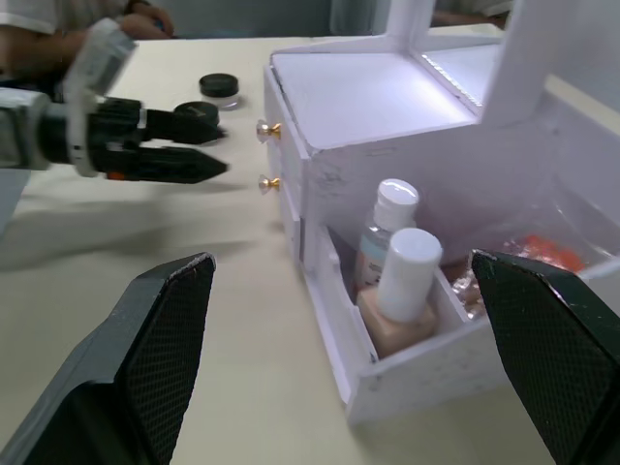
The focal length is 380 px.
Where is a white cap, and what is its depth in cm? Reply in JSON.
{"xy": [414, 254], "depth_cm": 17.3}
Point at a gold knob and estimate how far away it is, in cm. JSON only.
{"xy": [265, 131], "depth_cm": 30.9}
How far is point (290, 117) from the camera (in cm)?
26.6
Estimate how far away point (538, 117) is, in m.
0.25
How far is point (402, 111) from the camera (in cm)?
25.7
